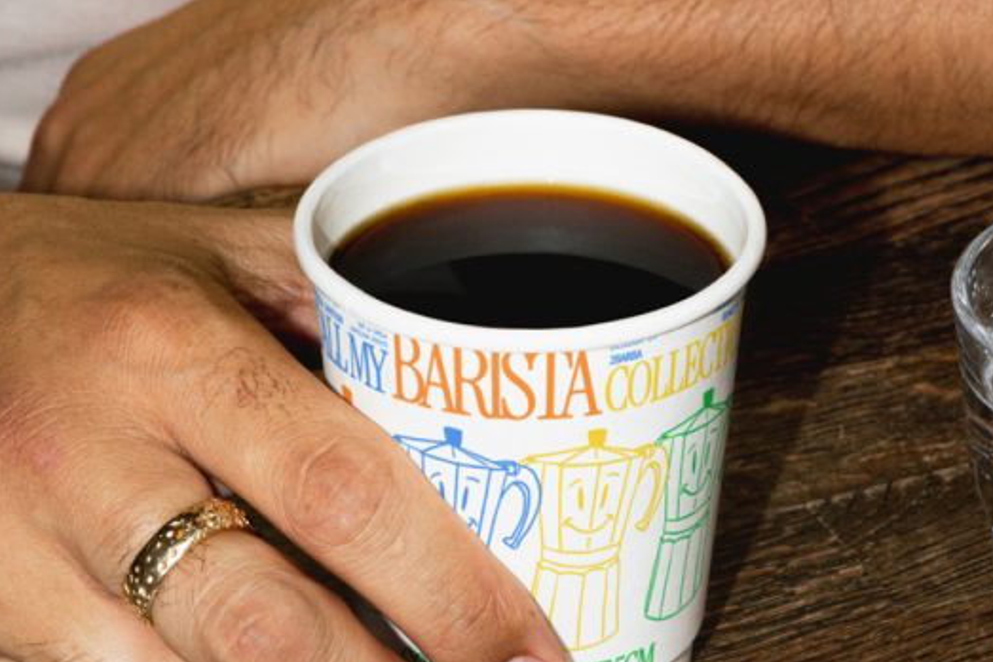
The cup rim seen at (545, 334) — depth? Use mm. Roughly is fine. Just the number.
456
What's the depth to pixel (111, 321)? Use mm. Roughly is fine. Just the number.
511
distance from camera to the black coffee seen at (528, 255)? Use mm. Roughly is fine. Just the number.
511
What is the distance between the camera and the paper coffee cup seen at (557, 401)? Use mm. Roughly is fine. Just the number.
462
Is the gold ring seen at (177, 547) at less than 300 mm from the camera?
No
